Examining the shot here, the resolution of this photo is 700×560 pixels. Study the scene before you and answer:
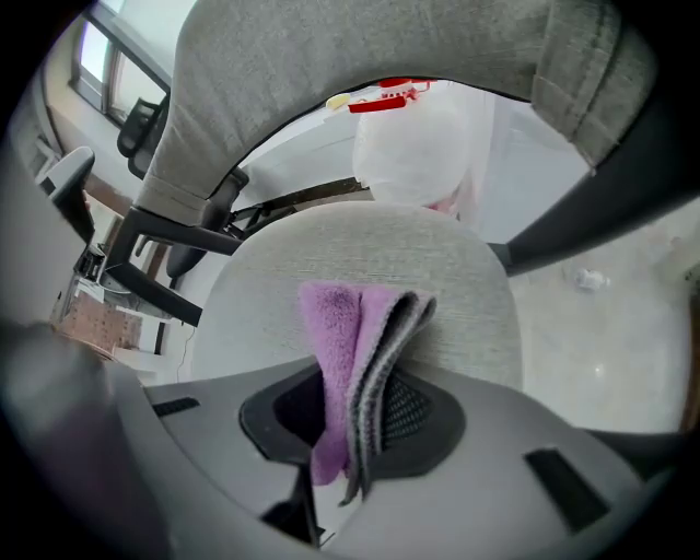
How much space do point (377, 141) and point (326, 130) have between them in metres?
0.502

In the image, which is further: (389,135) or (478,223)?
(478,223)

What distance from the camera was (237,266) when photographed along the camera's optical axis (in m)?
0.230

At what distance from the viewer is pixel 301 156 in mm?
720

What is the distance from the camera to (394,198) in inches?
14.93

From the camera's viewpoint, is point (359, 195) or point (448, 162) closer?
point (448, 162)

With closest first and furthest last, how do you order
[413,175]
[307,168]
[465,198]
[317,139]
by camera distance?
[413,175] < [465,198] < [317,139] < [307,168]

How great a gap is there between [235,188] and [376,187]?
2.215 feet

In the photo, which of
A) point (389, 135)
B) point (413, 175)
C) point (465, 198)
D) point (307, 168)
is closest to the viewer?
point (389, 135)

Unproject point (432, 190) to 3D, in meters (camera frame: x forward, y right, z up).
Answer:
(0.339, 0.183, 0.199)

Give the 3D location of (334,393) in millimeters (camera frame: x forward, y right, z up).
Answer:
(79, -11, -65)

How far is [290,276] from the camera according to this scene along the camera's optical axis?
176 millimetres

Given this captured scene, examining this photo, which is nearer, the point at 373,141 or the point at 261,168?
the point at 373,141

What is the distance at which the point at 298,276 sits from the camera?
0.563 feet

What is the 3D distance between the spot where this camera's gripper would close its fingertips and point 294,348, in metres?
0.066

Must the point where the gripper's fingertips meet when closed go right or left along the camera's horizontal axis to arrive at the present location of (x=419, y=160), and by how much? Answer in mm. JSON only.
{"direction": "right", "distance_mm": 142}

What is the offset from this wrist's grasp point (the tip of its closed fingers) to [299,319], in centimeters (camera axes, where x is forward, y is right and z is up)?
(4.5, -4.6, 1.0)

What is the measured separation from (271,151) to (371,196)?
60.7cm

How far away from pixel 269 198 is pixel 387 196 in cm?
100.2

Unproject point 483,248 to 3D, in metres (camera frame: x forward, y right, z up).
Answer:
(0.120, 0.112, 0.023)

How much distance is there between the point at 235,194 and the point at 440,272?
0.868 meters

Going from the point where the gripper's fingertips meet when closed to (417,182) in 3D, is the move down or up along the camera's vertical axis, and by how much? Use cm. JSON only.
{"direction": "up", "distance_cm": 26.1}

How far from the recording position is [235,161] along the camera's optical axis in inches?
8.32

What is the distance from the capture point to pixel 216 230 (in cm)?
50.4

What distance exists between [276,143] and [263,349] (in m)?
1.023

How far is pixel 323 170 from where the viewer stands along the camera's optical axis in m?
0.777

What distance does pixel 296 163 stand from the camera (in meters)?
0.761
